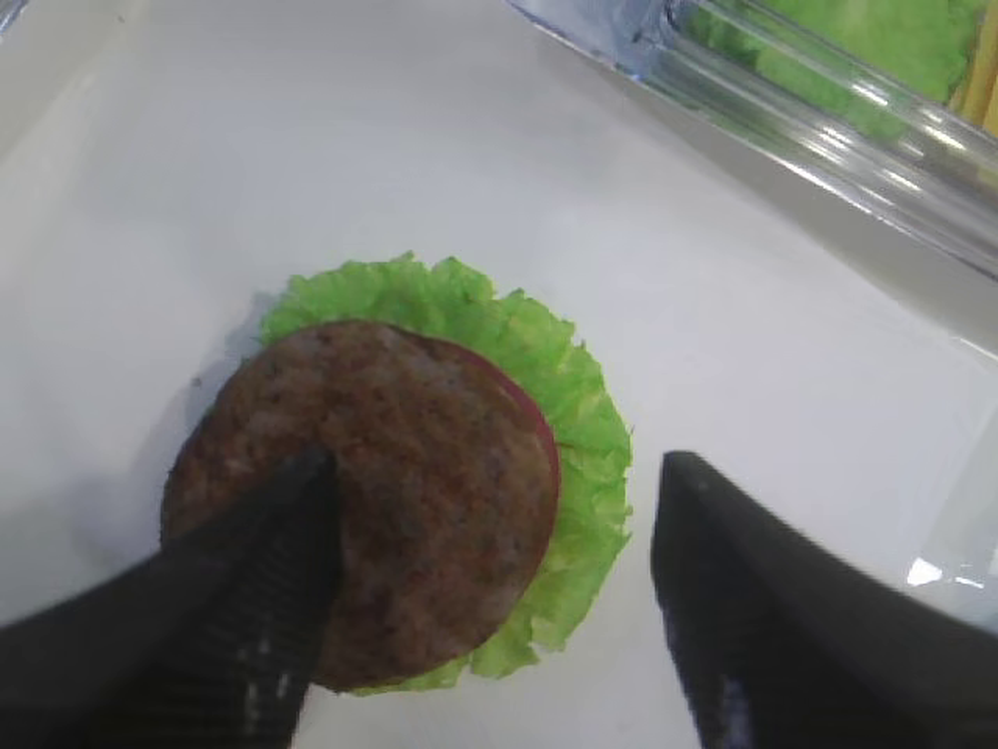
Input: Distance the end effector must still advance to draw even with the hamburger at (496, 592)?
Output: about 4.7 cm
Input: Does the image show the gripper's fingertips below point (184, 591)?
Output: no
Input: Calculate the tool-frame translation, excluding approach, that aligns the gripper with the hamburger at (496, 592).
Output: left 0.1 cm, down 5.5 cm
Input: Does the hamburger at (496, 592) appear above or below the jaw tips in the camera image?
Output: below
